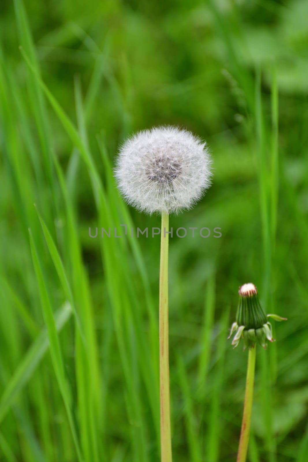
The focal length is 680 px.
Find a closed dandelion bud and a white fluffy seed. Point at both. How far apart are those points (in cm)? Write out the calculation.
Closed dandelion bud: pixel (251, 320), depth ≈ 28.5 cm
White fluffy seed: pixel (163, 170), depth ≈ 28.4 cm
Gap across the image ≈ 7.3 cm
Depth gap = 28.5 − 28.4 = 0.1 cm
Distance = √(gap across the image² + depth gap²) = √(7.3² + 0.1²) = 7.3 cm
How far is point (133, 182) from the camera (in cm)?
29.2
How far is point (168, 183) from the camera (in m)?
0.283
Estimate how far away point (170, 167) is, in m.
0.284
